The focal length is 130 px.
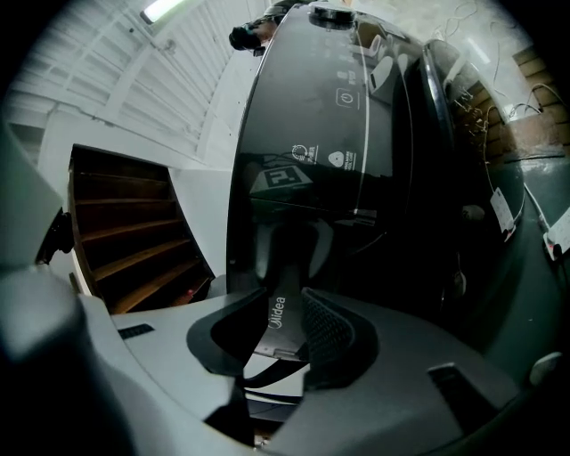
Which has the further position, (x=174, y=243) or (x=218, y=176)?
(x=218, y=176)

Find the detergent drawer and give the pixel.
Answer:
(283, 332)

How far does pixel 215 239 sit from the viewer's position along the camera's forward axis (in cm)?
156.5

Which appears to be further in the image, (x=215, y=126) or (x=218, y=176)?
(x=215, y=126)

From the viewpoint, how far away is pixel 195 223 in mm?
1528

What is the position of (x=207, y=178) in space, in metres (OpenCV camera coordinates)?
(-0.988, -0.603, 1.519)

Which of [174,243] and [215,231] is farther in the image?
[215,231]

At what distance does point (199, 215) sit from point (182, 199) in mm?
350

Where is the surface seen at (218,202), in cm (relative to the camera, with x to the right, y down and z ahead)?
(-82.5, -28.8, 154.0)

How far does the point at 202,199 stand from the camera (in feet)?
4.994

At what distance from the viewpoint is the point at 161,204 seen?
48.19 inches

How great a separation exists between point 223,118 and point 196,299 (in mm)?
3308

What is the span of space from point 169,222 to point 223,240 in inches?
26.51

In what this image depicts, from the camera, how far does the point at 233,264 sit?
101 mm

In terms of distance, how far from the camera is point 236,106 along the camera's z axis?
2582mm

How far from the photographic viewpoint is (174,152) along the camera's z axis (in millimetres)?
1323

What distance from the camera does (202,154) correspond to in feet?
6.604

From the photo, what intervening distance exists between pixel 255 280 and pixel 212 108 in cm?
321.2
